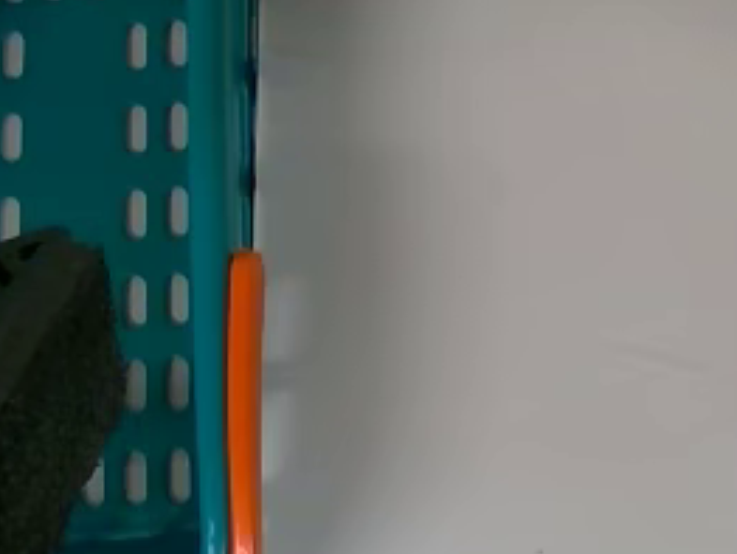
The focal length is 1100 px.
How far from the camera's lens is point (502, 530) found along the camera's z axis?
31.6cm

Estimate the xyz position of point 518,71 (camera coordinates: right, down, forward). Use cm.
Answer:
(4.5, -6.2, 32.4)

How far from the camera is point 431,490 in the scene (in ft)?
1.050

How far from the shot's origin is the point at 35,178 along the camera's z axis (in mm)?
495

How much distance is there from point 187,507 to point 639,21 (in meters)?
0.276

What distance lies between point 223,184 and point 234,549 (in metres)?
0.086

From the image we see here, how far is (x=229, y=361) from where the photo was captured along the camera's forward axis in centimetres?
26.6

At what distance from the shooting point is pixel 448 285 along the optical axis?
323mm

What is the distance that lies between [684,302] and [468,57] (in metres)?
0.097

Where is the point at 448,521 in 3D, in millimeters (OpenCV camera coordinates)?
(24, 69, 319)

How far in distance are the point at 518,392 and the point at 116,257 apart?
22.9 centimetres

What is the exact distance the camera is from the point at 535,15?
12.77 inches

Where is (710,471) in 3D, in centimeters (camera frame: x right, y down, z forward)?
(9.7, 5.5, 30.7)

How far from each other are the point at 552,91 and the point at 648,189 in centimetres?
4.1

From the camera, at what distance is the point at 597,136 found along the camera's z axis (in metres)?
0.319

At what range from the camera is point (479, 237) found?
0.323 metres

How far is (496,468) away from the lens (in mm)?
317

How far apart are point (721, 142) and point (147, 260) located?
10.33 inches
